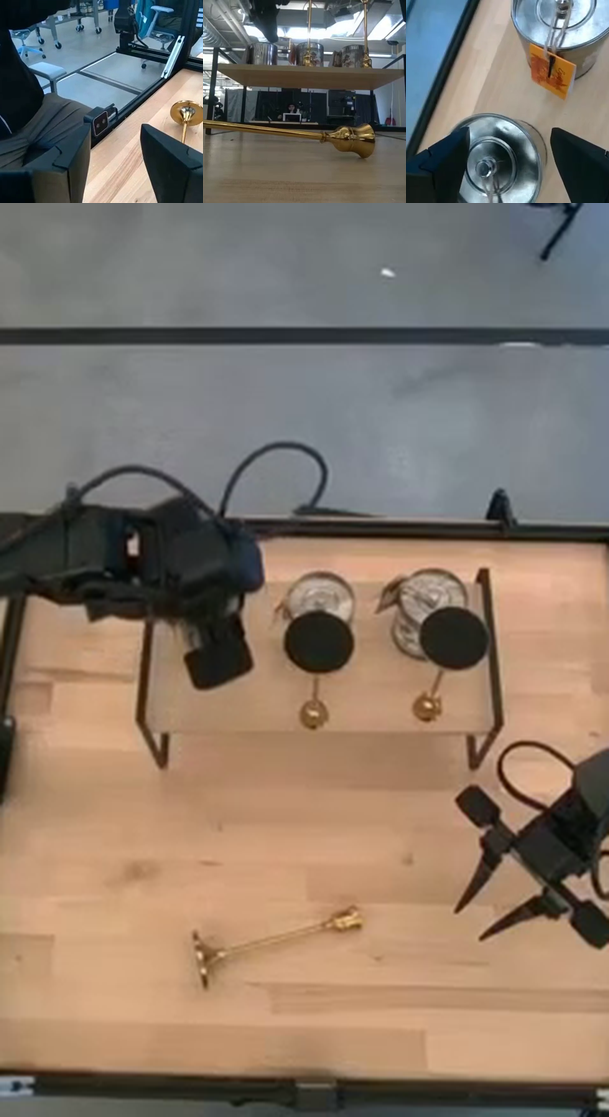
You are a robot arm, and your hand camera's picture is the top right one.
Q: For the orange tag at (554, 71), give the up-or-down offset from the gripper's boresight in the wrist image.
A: up 3.1 centimeters
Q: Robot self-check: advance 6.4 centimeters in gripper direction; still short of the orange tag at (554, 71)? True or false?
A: false
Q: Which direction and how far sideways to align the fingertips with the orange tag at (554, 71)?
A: right 3.6 centimeters
